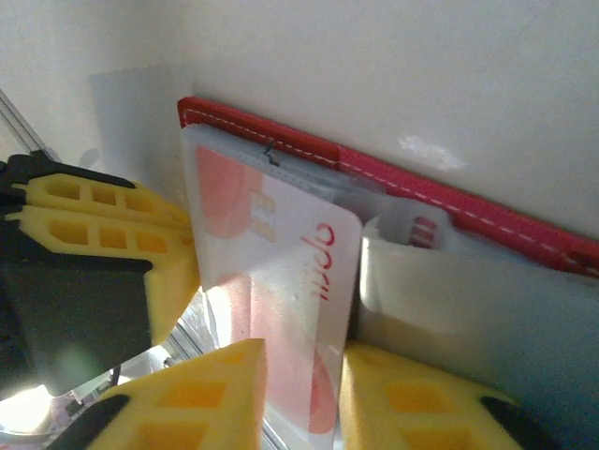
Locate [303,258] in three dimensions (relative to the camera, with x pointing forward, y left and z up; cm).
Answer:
(8.3, -0.1, -0.7)

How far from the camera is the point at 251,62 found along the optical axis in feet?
0.284

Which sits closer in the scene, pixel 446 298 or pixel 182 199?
pixel 446 298

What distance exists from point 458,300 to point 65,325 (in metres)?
0.105

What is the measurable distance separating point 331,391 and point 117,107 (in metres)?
0.144

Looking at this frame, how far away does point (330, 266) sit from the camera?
7.8cm

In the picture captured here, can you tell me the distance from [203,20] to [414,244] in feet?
0.251

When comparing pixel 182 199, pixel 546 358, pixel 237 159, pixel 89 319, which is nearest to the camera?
pixel 546 358

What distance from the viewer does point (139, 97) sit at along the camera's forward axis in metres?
0.139

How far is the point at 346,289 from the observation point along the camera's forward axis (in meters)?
0.077

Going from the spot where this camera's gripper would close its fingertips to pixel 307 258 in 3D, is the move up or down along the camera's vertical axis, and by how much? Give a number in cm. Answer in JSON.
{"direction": "up", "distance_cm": 2.6}

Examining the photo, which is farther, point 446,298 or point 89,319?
point 89,319

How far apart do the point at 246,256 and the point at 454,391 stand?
0.058 meters

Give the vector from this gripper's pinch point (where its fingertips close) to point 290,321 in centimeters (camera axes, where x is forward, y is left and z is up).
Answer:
(0.1, 0.3, 0.9)

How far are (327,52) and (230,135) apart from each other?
0.037 meters

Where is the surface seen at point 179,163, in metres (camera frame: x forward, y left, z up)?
(0.137, 0.044, 0.023)

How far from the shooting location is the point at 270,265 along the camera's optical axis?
9.3 centimetres

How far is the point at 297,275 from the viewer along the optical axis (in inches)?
3.40

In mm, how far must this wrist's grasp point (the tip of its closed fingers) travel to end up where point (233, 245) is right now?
35

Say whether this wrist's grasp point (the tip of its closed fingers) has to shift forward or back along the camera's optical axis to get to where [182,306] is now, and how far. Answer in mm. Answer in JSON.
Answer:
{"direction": "forward", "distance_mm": 36}

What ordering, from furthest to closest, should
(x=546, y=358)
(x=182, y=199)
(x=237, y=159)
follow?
1. (x=182, y=199)
2. (x=237, y=159)
3. (x=546, y=358)

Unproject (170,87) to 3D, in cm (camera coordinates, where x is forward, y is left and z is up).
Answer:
(11.9, 4.1, 4.5)

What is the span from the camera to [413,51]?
0.058 m

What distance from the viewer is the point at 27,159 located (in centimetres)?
12.2

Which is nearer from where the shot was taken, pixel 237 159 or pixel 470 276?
pixel 470 276

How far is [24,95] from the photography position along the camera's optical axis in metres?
0.303
